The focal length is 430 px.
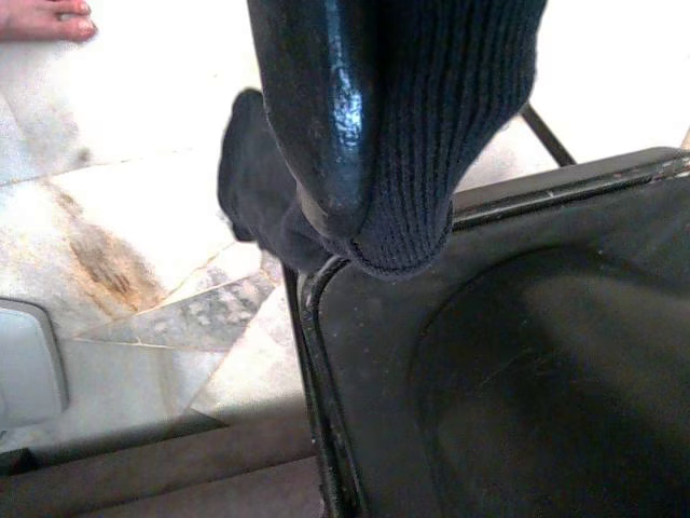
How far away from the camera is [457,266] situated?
0.318m

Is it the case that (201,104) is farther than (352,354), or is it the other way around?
(201,104)

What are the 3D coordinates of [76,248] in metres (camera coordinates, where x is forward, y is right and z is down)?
(0.711, -0.446, -0.026)

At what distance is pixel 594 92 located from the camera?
0.722 m

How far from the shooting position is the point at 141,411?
840mm

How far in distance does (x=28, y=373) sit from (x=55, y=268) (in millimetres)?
199

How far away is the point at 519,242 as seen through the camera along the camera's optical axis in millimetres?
319

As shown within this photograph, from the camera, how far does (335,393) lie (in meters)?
0.339

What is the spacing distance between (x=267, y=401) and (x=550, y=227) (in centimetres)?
69.5

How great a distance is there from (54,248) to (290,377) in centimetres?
47.1

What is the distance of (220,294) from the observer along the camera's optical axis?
2.534 feet

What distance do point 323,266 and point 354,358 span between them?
8.2 cm

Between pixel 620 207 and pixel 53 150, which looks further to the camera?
pixel 53 150

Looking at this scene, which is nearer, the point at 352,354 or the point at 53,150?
the point at 352,354

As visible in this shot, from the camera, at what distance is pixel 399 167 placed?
6.5 centimetres

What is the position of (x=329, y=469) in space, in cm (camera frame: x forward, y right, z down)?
(35.7, -1.3, 17.1)

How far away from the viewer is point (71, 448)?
2.796ft

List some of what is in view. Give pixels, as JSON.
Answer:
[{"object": "dark knitted garment", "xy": [453, 120]}]
